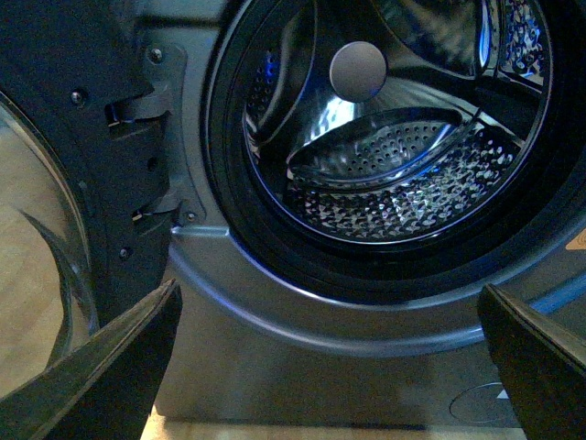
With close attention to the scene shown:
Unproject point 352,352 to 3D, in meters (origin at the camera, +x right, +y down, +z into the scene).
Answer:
(0.073, 0.155, 0.446)

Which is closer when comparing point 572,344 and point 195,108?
point 572,344

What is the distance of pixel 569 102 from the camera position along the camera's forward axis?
13.30 inches

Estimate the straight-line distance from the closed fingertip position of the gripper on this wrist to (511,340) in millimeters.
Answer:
45

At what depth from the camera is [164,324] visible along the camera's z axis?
0.087 meters

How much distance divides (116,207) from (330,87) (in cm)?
55.0

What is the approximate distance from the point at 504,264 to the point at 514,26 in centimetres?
45.7

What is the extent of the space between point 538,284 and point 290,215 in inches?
11.29

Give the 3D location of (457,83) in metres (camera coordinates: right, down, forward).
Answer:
(0.321, -0.276, 0.708)

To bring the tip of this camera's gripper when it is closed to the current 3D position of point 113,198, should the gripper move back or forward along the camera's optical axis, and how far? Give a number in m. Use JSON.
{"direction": "forward", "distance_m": 0.157}

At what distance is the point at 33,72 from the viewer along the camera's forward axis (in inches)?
7.50

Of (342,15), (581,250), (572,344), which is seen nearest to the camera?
(572,344)

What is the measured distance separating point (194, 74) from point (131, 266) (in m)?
0.160

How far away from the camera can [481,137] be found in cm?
71.2

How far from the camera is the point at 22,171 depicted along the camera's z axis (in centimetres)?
19.3

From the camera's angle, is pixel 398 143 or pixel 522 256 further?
pixel 398 143

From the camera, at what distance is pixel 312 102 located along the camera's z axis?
72.4 cm

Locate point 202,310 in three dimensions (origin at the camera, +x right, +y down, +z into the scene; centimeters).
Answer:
(-10.3, 9.8, 42.0)

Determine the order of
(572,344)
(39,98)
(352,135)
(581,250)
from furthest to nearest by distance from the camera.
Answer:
(352,135) > (581,250) > (39,98) > (572,344)

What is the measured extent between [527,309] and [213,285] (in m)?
0.350

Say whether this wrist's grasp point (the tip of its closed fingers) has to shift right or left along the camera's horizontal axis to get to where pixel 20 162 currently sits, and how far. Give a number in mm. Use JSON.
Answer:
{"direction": "left", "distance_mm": 154}

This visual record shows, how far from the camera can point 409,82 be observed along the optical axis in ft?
2.317

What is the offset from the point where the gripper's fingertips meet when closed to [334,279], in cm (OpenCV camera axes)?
(3.8, 4.4, 32.1)

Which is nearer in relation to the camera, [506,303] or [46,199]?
[506,303]

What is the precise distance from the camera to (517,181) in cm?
40.7

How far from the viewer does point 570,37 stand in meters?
0.316

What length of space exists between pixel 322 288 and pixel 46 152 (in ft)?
0.981
